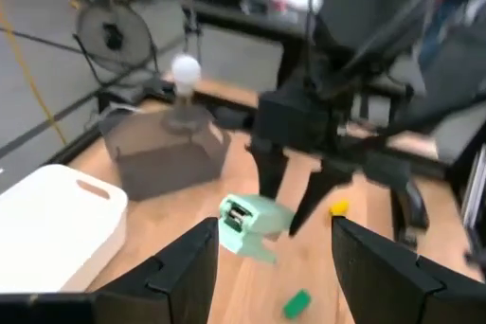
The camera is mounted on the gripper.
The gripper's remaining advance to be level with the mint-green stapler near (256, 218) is 96 mm.
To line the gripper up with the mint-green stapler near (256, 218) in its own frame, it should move 3 mm left and 48 mm down.
